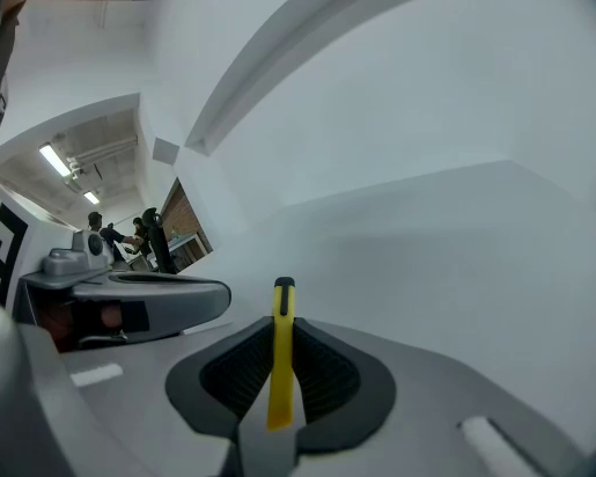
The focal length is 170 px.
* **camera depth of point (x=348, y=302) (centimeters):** 19.4
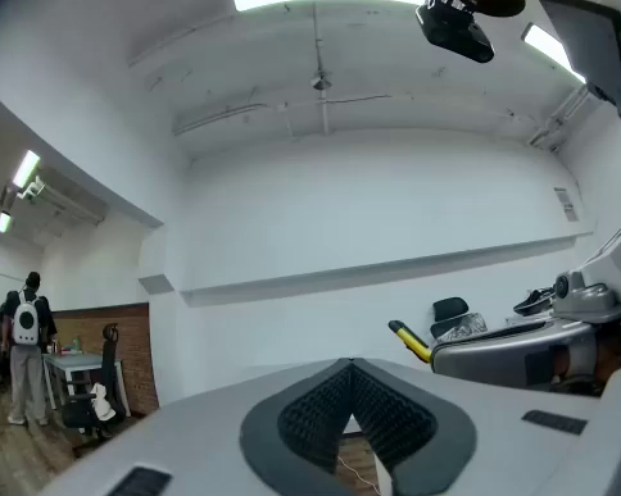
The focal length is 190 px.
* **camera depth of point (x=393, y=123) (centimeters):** 181.4
